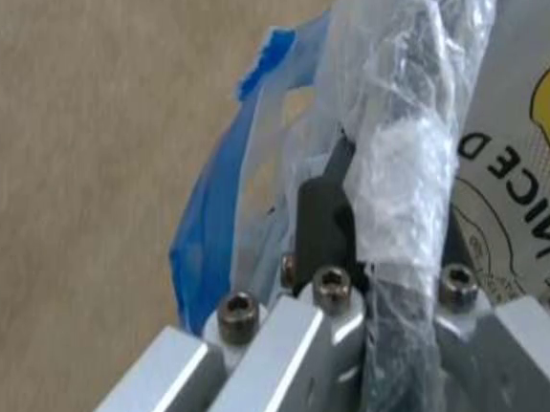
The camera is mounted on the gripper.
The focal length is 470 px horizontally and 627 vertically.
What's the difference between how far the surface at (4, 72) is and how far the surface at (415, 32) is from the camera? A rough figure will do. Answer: 31 cm.
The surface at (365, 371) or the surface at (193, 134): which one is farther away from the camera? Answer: The surface at (193, 134).
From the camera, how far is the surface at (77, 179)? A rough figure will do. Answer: 41 cm.
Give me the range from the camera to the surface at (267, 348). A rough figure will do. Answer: 8 cm.
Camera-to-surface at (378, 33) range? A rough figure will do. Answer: 12 cm.
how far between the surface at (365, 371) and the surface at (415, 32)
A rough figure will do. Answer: 6 cm.
